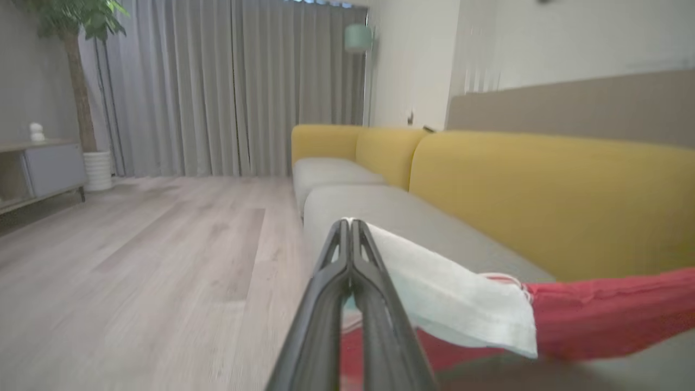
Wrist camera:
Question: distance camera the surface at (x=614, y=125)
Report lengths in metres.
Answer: 0.805

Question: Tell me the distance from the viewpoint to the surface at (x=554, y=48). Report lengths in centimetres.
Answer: 125.3

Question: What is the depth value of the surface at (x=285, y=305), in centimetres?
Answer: 103.0

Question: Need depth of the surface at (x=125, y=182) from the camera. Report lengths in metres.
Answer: 2.769

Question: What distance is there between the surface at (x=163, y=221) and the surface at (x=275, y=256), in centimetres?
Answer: 97.7

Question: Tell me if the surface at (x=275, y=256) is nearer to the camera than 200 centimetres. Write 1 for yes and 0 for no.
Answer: 1

